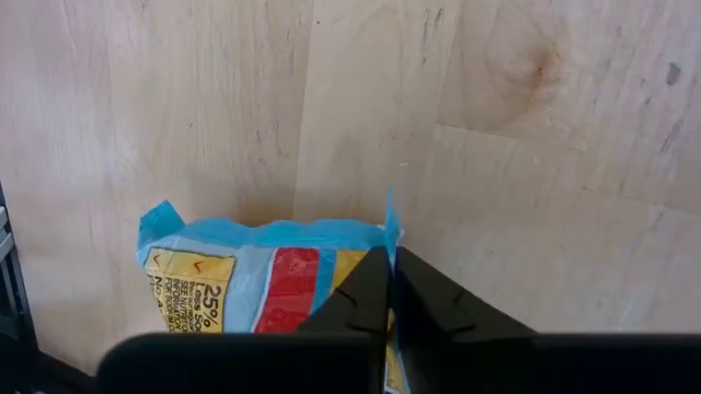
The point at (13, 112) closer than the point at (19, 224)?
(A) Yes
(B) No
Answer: (A) Yes
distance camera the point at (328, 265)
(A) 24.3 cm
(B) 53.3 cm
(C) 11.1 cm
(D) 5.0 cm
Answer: (C) 11.1 cm
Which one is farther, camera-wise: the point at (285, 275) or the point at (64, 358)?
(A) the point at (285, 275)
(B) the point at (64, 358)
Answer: (B) the point at (64, 358)
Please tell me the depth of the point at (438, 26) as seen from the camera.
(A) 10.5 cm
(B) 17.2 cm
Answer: (A) 10.5 cm
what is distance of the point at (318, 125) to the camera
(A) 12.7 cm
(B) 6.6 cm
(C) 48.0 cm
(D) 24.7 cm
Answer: (A) 12.7 cm
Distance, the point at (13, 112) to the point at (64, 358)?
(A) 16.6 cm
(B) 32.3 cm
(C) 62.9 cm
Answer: (A) 16.6 cm
